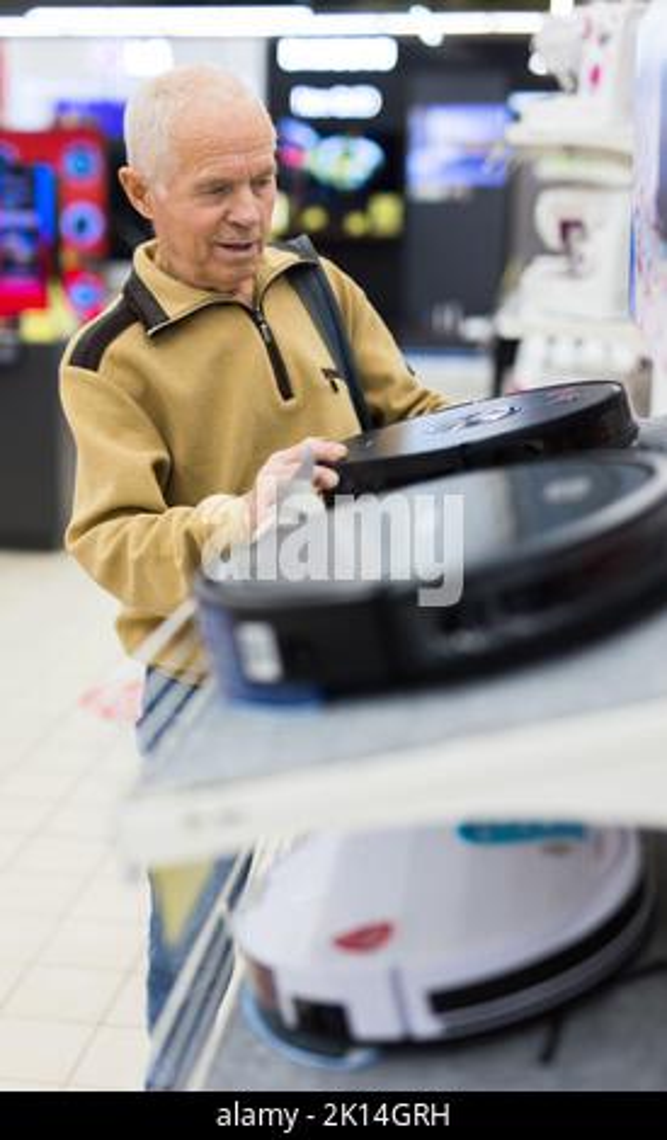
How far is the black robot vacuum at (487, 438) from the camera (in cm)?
125.2
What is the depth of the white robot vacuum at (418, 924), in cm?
98.3
